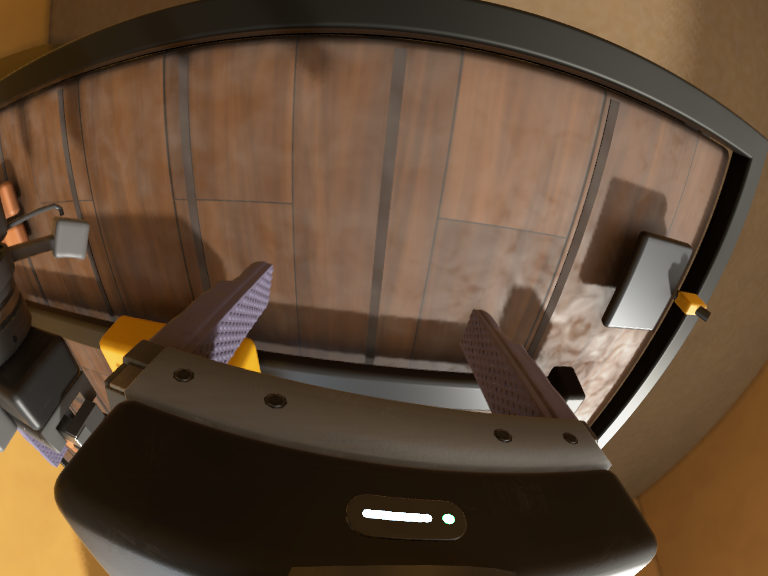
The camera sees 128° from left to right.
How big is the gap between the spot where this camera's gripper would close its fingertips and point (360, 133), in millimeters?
154

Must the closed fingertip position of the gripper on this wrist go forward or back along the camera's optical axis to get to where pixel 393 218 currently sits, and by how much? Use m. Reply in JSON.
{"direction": "forward", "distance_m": 0.113}

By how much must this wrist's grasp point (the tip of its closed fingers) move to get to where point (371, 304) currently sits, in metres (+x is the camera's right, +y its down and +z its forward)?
(-0.005, 0.007, 0.164)

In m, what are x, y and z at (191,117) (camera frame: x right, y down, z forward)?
(-0.173, -0.153, 0.249)

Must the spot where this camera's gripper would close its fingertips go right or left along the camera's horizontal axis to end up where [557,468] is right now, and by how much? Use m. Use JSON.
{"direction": "right", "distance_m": 0.045}

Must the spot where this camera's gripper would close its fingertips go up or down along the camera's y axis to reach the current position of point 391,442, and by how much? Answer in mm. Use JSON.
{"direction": "down", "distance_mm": 20}

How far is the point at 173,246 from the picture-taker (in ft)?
1.060

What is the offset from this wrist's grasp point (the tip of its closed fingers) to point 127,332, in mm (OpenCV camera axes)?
(-261, 36, 103)

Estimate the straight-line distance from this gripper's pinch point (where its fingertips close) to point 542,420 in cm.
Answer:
12.0

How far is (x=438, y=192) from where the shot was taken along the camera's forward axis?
0.929ft

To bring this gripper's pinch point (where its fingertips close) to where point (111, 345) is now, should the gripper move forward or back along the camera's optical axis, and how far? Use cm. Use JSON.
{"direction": "forward", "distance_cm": 8.7}

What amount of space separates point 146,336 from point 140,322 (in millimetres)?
28

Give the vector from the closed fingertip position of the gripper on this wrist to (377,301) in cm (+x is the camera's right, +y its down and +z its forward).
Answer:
(0.1, 0.3, 16.1)

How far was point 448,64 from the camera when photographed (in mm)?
224

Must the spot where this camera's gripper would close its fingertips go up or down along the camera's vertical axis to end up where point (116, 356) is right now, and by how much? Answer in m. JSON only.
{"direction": "down", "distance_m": 0.060}

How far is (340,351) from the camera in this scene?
39.0cm

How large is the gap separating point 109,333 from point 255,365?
17.1 centimetres

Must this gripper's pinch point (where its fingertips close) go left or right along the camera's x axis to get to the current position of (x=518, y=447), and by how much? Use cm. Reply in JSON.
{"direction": "right", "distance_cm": 3.7}

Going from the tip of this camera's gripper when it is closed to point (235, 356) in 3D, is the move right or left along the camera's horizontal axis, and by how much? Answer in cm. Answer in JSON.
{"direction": "left", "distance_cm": 12.7}
